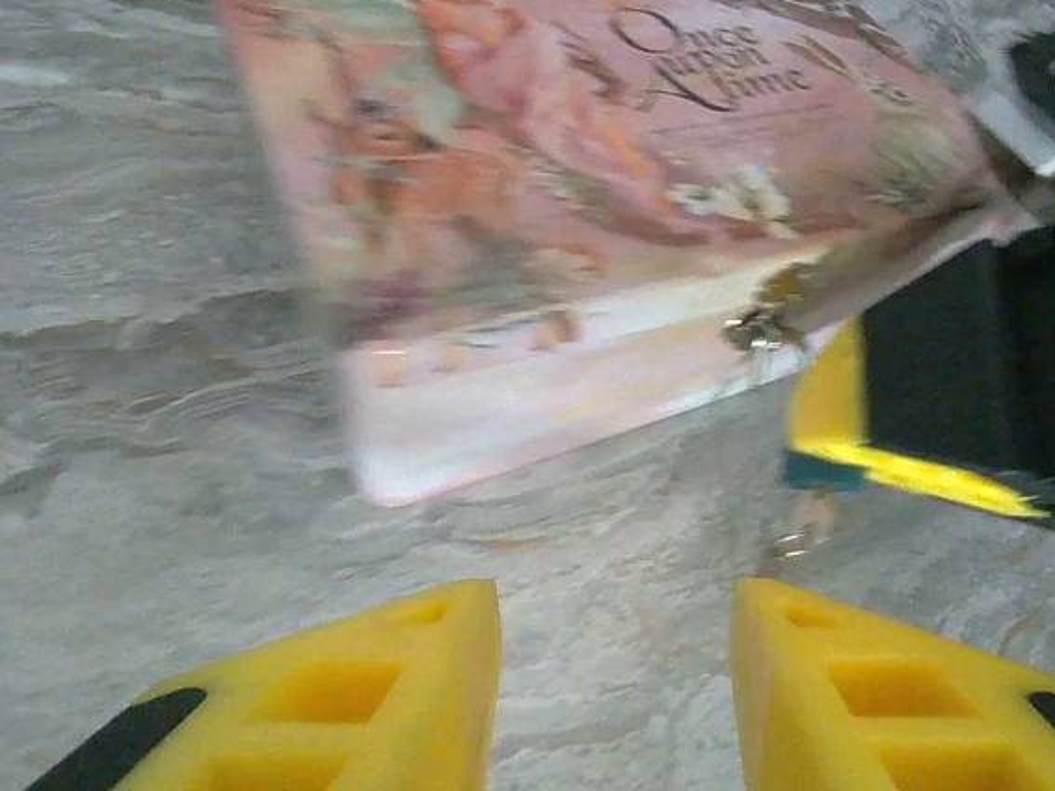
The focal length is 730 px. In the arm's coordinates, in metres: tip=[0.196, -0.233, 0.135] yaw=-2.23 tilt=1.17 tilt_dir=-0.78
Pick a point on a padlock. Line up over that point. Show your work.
Padlock: pixel (815, 469)
Spot straight below the gripper: (479, 777)
Offset right in the picture: about 0.071 m
Offset up in the picture: about 0.063 m
Picture right, in the arm's axes = (cos(yaw), sin(yaw)) = (cos(-2.23), sin(-2.23)) = (-0.612, -0.790)
Picture up, in the arm's axes = (-sin(yaw), cos(yaw)) = (0.790, -0.612)
Move = offset right * picture right + offset up * picture up = 0.071 * (-0.612, -0.790) + 0.063 * (0.790, -0.612) = (0.006, -0.095) m
New position = tip + move = (0.196, -0.233) + (0.006, -0.095) = (0.202, -0.328) m
Distance to move = sqrt(0.006^2 + (-0.095)^2) = 0.095 m
Already lined up (within 0.02 m)? 0.095 >= 0.02, so no
